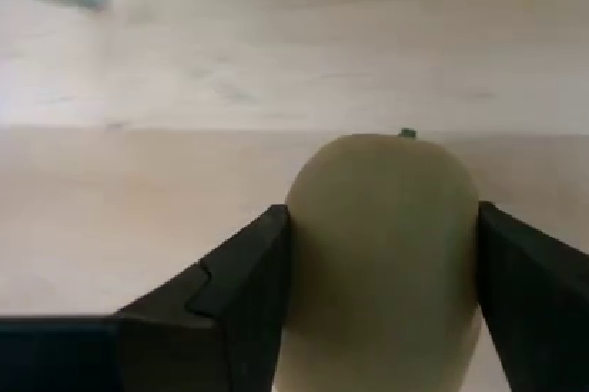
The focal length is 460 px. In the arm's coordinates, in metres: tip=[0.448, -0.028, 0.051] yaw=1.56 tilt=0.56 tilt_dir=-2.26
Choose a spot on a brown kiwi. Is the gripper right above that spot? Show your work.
Brown kiwi: at (380, 247)
Where the gripper would land: (376, 223)
Error right in the picture ≈ 0.007 m
Error up in the picture ≈ -0.001 m
Picture right, in the arm's axes = (cos(yaw), sin(yaw)) = (cos(1.56), sin(1.56)) = (0.011, 1.000)
Picture up, in the arm's axes = (-sin(yaw), cos(yaw)) = (-1.000, 0.011)
Move = error right × picture right + error up × picture up = 0.007 × (0.011, 1.000) + (-0.001) × (-1.000, 0.011) = (0.001, 0.007) m
Goal = tip + move = (0.448, -0.028) + (0.001, 0.007) = (0.449, -0.021) m
Distance to move = √(0.001² + 0.007²) = 0.007 m
Lined up (within 0.02 m)? 0.007 < 0.02, so yes
